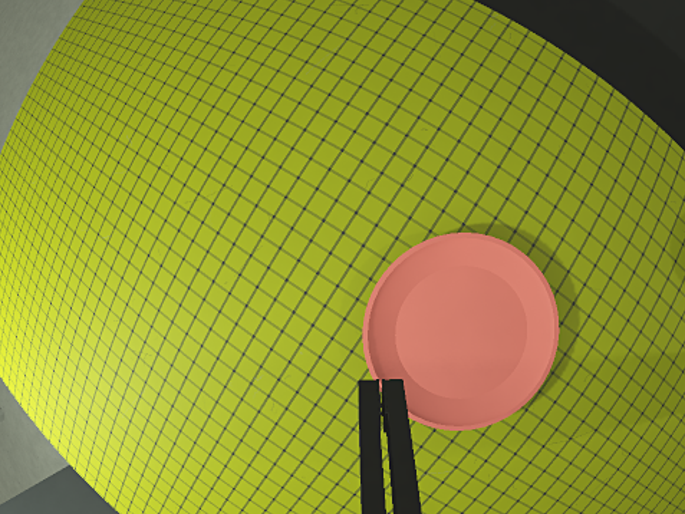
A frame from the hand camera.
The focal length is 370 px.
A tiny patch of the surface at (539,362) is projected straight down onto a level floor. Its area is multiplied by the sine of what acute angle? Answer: About 67°.
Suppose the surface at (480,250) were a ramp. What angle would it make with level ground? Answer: About 22°.
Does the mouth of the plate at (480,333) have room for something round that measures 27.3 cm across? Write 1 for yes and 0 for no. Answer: 0
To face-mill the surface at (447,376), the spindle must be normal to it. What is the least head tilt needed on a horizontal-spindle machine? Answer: About 90°.
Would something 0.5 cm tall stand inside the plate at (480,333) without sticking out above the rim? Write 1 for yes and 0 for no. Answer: 1
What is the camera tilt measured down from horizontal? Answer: About 80°.
